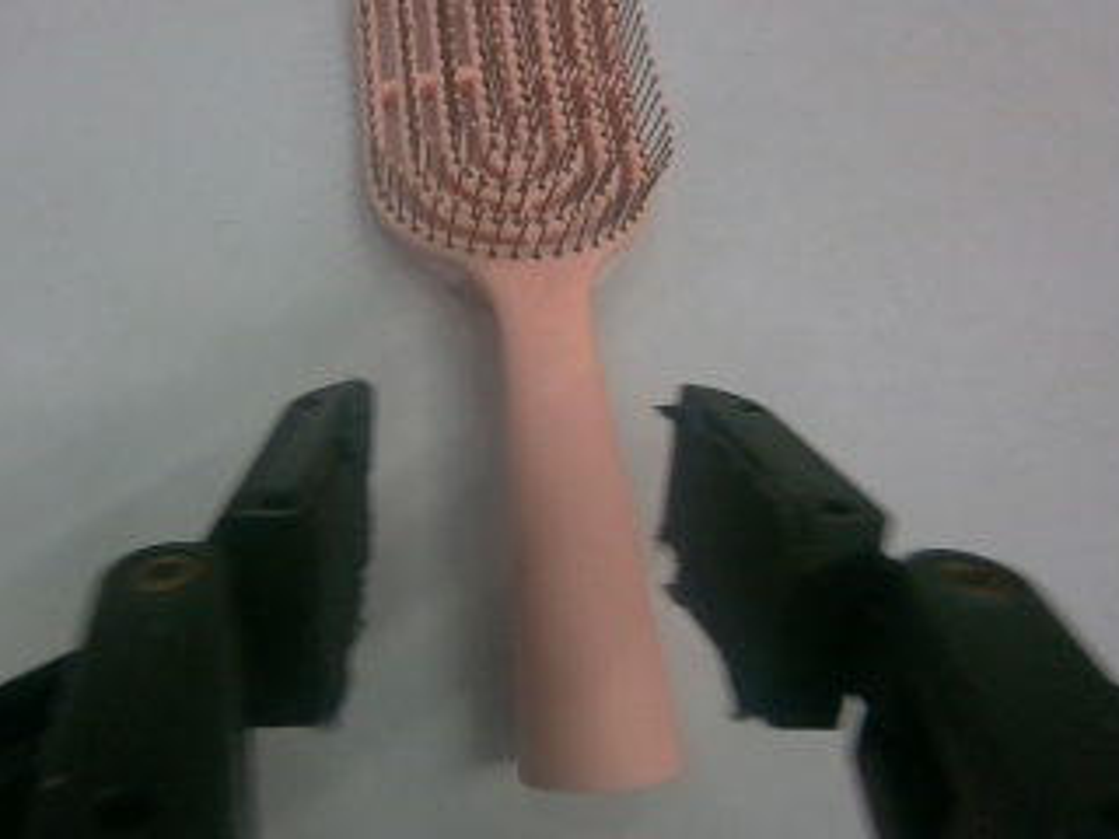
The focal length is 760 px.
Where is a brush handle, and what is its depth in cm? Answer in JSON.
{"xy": [596, 725], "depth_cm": 13.4}
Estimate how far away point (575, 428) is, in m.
0.152
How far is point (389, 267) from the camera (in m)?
0.188
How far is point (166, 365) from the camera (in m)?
0.178
